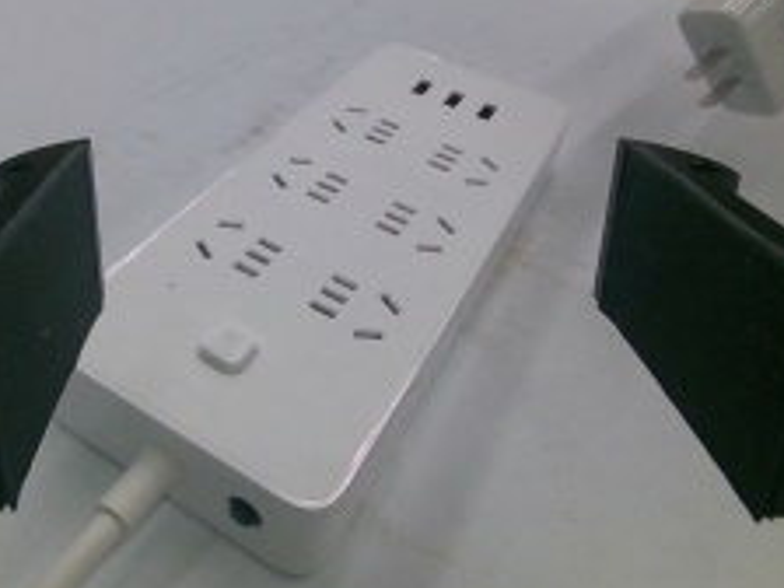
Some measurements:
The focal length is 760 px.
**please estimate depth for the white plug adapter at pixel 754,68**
10.2 inches.

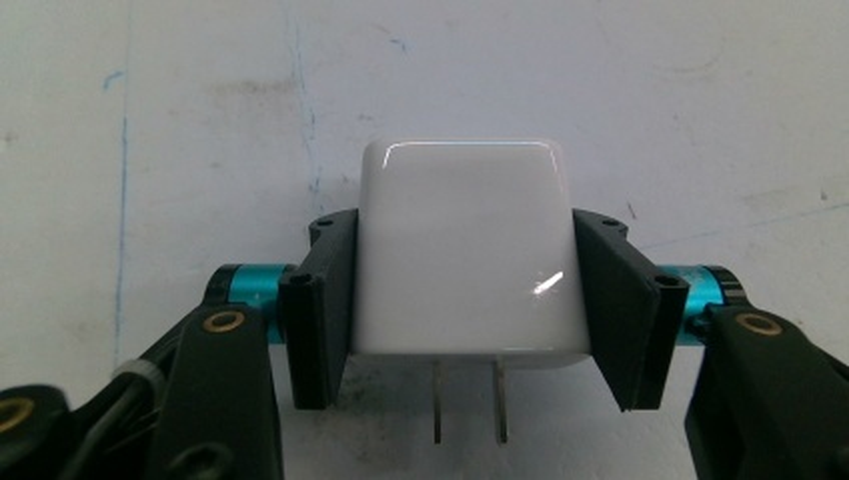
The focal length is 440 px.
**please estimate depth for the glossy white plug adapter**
3.0 inches.

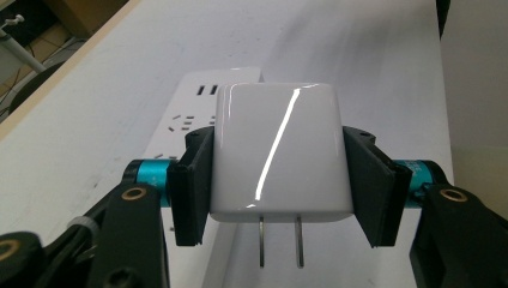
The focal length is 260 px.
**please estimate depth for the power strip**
6.1 inches.

